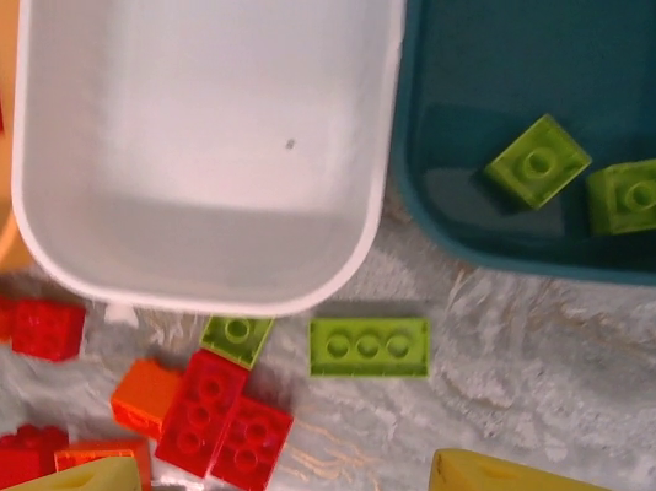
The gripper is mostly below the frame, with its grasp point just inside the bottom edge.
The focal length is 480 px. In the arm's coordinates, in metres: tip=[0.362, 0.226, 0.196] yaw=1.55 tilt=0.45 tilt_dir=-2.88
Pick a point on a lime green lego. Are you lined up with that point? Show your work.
Lime green lego: pixel (543, 160)
Going straight down, the gripper lands at: (324, 356)
Gap right in the image ≈ 0.108 m
Gap up in the image ≈ 0.097 m
Image right, in the arm's axes = (cos(yaw), sin(yaw)) = (cos(1.55), sin(1.55)) = (0.021, 1.000)
Image up, in the arm's axes = (-sin(yaw), cos(yaw)) = (-1.000, 0.021)
Move = gap right × image right + gap up × image up = 0.108 × (0.021, 1.000) + 0.097 × (-1.000, 0.021) = (-0.095, 0.110) m
Goal = tip + move = (0.362, 0.226) + (-0.095, 0.110) = (0.267, 0.336) m
Distance to move = √((-0.095)² + 0.110²) = 0.145 m
Lined up (within 0.02 m)? 0.145 ≥ 0.02, so no
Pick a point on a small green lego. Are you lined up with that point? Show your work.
Small green lego: pixel (628, 193)
Going straight down, the gripper lands at: (324, 356)
Gap right in the image ≈ 0.145 m
Gap up in the image ≈ 0.079 m
Image right, in the arm's axes = (cos(yaw), sin(yaw)) = (cos(1.55), sin(1.55)) = (0.021, 1.000)
Image up, in the arm's axes = (-sin(yaw), cos(yaw)) = (-1.000, 0.021)
Move = gap right × image right + gap up × image up = 0.145 × (0.021, 1.000) + 0.079 × (-1.000, 0.021) = (-0.076, 0.147) m
Goal = tip + move = (0.362, 0.226) + (-0.076, 0.147) = (0.286, 0.373) m
Distance to move = √((-0.076)² + 0.147²) = 0.165 m
Lined up (within 0.02 m)? 0.165 ≥ 0.02, so no
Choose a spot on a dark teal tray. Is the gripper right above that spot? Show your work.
Dark teal tray: pixel (489, 66)
Going straight down, the gripper lands at: (324, 356)
Gap right in the image ≈ 0.089 m
Gap up in the image ≈ 0.151 m
Image right, in the arm's axes = (cos(yaw), sin(yaw)) = (cos(1.55), sin(1.55)) = (0.021, 1.000)
Image up, in the arm's axes = (-sin(yaw), cos(yaw)) = (-1.000, 0.021)
Move = gap right × image right + gap up × image up = 0.089 × (0.021, 1.000) + 0.151 × (-1.000, 0.021) = (-0.149, 0.092) m
Goal = tip + move = (0.362, 0.226) + (-0.149, 0.092) = (0.213, 0.318) m
Distance to move = √((-0.149)² + 0.092²) = 0.175 m
Lined up (within 0.02 m)? 0.175 ≥ 0.02, so no
